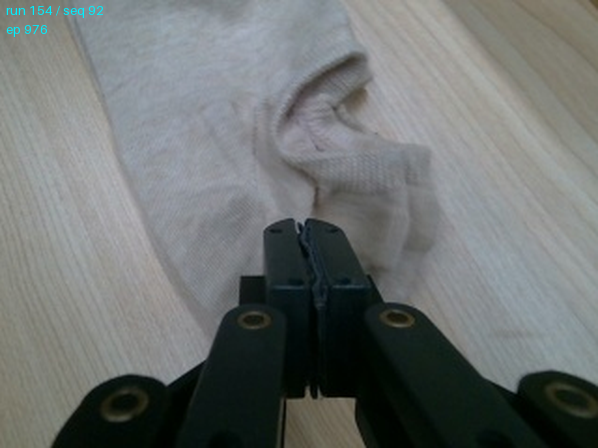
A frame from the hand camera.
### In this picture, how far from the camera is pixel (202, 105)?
138 millimeters

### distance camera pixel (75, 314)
122 millimeters

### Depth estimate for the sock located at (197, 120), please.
137 millimeters

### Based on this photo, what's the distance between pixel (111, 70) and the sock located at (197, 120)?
39 millimeters

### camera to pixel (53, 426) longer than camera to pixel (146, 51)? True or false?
false

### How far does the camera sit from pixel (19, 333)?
120 millimeters

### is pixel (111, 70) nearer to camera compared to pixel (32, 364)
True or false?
false

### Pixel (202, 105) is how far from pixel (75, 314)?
81 millimeters

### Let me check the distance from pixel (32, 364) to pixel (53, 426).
20 millimeters

